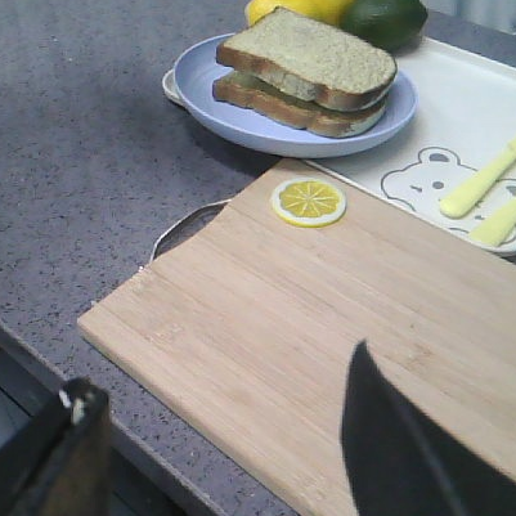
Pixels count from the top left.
Estimate how far from the lens the cutting board at (x=241, y=326) is. Tell me briefly. Approximately 415 mm.
I need the width of the lemon at (x=306, y=202). Tell me briefly. My estimate is 58 mm.
Quick one: the white tray at (x=478, y=101) or the lemon at (x=306, y=202), which is farther out from the camera? Tell me briefly. The white tray is more distant.
How far back from the lens is the bread at (x=304, y=55)? Tell me briefly. Around 558 mm.
